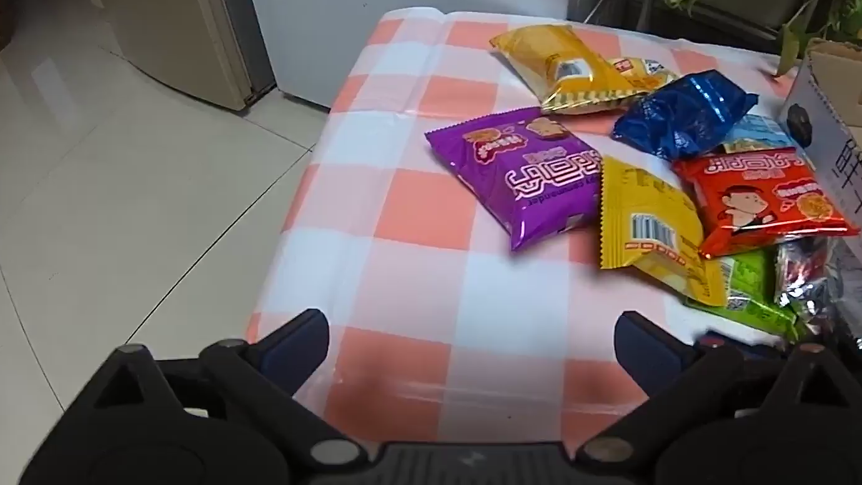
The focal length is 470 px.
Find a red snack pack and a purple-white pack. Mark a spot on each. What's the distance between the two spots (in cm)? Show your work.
Red snack pack: at (756, 198), depth ≈ 22.2 cm
Purple-white pack: at (527, 170), depth ≈ 24.7 cm
Gap in the image plane ≈ 12.8 cm
Depth gap = 24.7 − 22.2 = 2.5 cm
Distance = √(gap in the image plane² + depth gap²) = √(12.8² + 2.5²) = 13.0 cm
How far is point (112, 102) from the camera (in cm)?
87.2
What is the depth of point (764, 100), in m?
0.373
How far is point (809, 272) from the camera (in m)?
0.201
